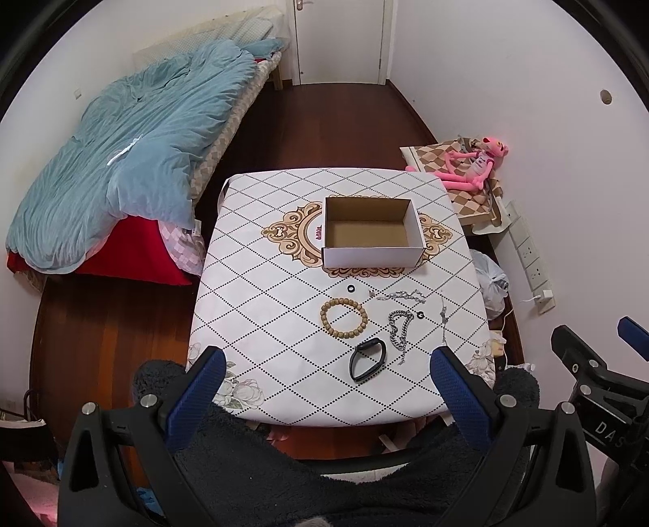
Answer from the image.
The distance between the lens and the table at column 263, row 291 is 44.9 cm.
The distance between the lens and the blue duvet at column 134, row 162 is 43.6 cm.
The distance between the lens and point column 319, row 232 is 51.1 cm.
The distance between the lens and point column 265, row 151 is 137.8 cm.
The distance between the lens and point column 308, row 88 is 190.8 cm.
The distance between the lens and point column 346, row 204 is 48.1 cm.
